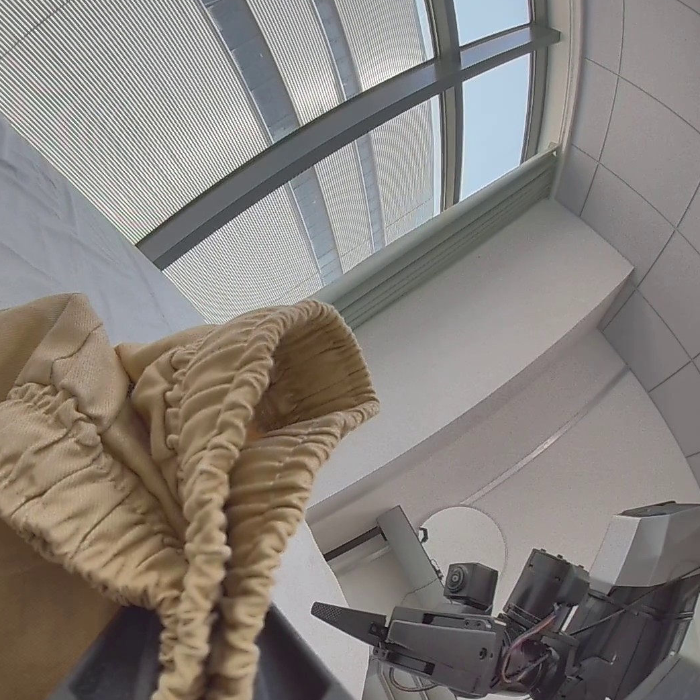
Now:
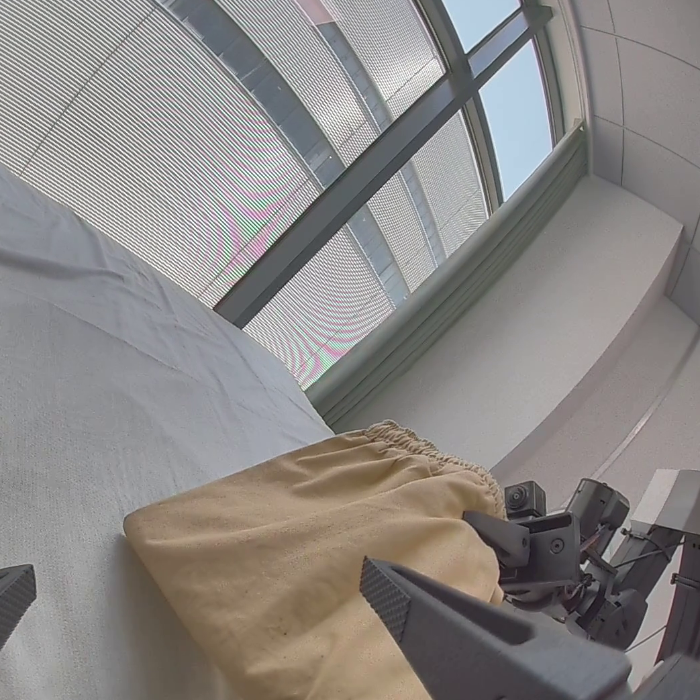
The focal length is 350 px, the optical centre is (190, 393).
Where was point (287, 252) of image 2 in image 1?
[222, 198]
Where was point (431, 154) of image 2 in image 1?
[394, 138]
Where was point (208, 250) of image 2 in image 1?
[136, 178]
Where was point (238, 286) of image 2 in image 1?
[164, 225]
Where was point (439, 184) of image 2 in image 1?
[396, 170]
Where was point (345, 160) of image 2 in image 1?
[304, 117]
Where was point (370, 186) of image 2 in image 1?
[321, 149]
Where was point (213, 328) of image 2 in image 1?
[124, 256]
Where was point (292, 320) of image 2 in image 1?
[216, 274]
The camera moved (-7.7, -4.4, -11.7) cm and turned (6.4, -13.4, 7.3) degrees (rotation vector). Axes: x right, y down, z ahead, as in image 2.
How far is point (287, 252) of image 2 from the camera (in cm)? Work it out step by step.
In image 1: (222, 198)
Lens distortion: too large to triangulate
Depth by eye ~ 137.1 cm
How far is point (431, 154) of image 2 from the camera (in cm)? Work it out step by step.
In image 1: (394, 138)
Lens distortion: too large to triangulate
Depth by eye ~ 122.5 cm
